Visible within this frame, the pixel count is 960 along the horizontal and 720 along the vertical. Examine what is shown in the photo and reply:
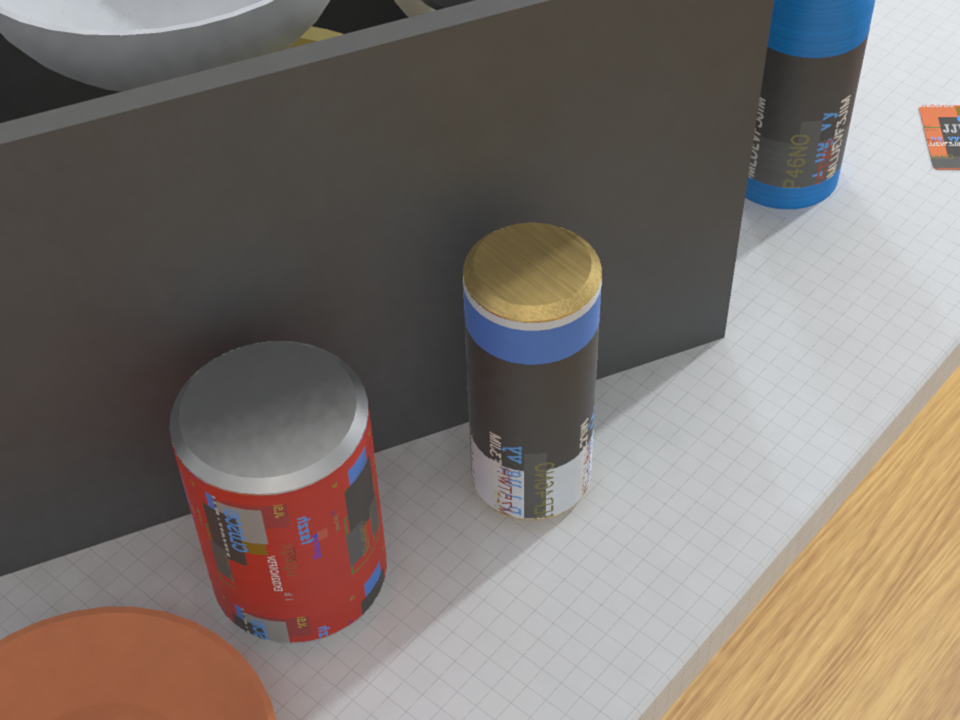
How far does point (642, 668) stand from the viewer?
0.608 meters

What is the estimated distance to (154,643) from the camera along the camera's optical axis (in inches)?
23.61

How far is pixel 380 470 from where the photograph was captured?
67.7cm

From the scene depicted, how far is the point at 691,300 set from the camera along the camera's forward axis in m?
0.696

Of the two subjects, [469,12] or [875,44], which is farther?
[875,44]

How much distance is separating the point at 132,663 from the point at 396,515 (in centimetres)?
13.0

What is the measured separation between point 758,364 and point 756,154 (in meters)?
0.119

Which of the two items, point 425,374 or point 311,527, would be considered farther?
point 425,374

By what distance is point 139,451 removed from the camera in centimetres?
62.2

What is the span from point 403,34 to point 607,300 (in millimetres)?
188

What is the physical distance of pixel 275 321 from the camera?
1.968 feet

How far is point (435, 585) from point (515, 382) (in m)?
0.105

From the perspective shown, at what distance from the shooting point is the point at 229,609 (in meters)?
0.613

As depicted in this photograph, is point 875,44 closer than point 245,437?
No

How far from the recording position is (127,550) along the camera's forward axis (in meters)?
0.651

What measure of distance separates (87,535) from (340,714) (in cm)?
14.0

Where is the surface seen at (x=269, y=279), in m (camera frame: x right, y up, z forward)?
(-0.081, 0.031, 0.583)

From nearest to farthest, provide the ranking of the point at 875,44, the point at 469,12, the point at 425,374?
the point at 469,12 < the point at 425,374 < the point at 875,44

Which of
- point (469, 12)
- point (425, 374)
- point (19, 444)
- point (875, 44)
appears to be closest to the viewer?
point (469, 12)

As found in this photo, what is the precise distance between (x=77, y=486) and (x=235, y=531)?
10.0cm

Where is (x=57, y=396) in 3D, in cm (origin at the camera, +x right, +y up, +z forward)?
(-16.3, -1.4, 58.3)

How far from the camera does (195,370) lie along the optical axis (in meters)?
0.602

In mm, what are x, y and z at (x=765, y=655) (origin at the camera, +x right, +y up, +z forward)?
(289, -300, 1528)
